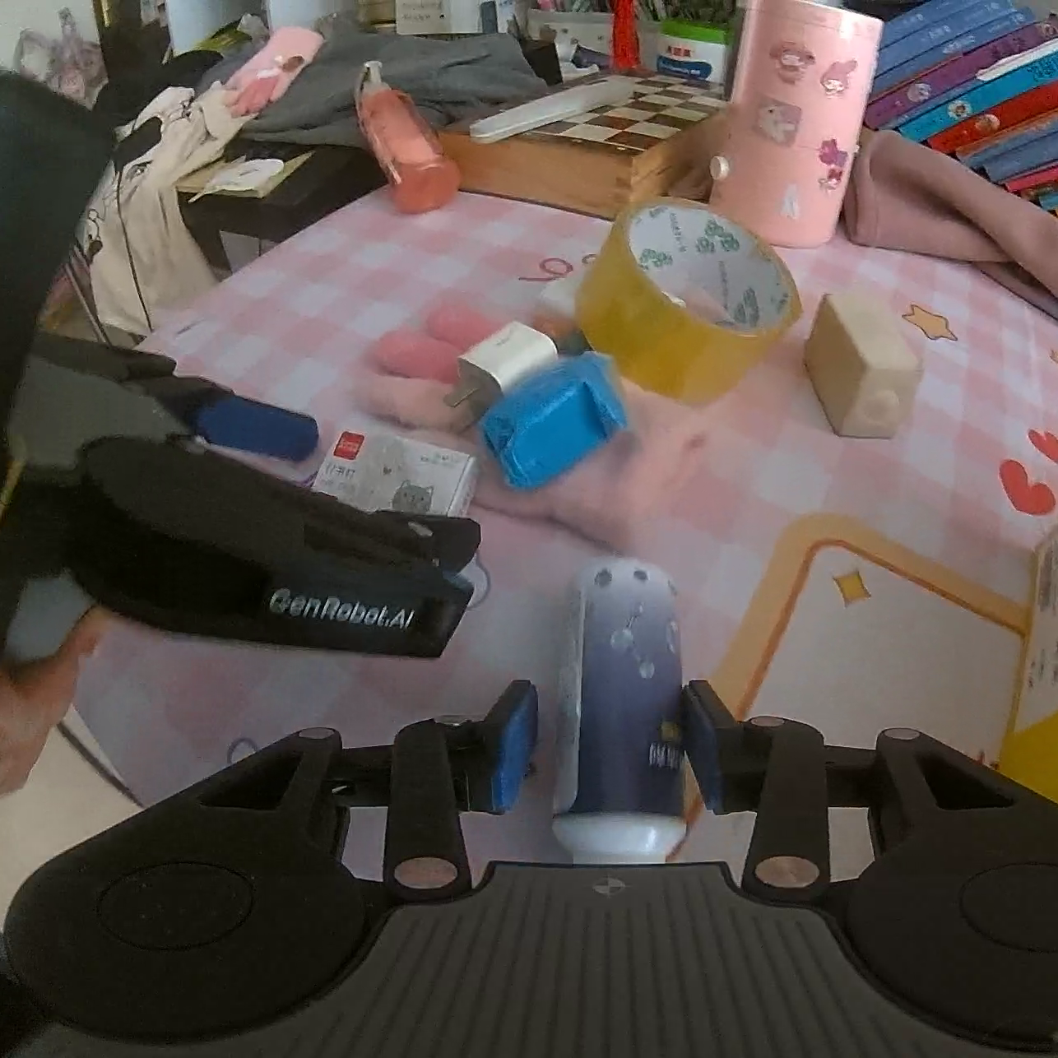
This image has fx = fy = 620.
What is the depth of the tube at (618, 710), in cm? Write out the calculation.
Actual span ≈ 2.4 cm
Edge pixels: (563, 710), (678, 710)
Apparent span = 678 − 563 = 115 px
Depth = focal length × actual span ÷ apparent span = 620 × 2.4 ÷ 115 = 12.9 cm
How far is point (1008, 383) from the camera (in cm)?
28.5
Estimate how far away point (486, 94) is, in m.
0.391
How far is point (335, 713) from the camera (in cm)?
17.0
